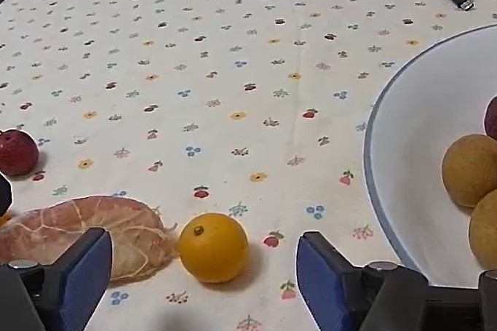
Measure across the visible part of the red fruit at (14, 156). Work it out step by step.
True span ≈ 2.4 cm
Edges: (14, 129), (14, 175)
Apparent span = 175 - 129 = 46 px
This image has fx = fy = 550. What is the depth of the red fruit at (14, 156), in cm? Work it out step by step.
Distance = focal length × true span / apparent span = 550 × 2.4 / 46 = 28.7 cm
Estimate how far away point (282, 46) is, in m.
0.345
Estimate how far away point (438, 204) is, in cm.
18.8
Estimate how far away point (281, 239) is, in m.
0.208
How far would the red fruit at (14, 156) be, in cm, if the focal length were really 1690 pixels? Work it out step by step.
Distance = focal length × true span / apparent span = 1690 × 2.4 / 46 = 88.2 cm
